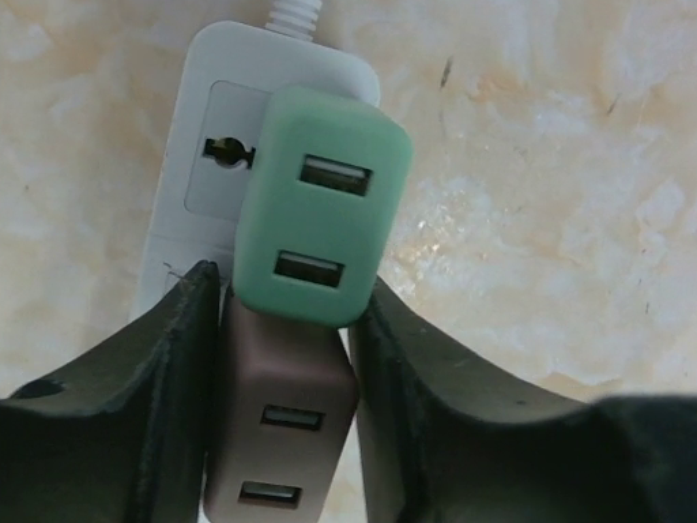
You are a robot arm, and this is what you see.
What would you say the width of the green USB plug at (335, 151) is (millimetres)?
approx. 27 millimetres
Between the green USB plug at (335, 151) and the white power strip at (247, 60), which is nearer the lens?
the green USB plug
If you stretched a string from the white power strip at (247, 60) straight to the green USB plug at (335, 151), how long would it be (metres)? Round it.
approx. 0.05 metres
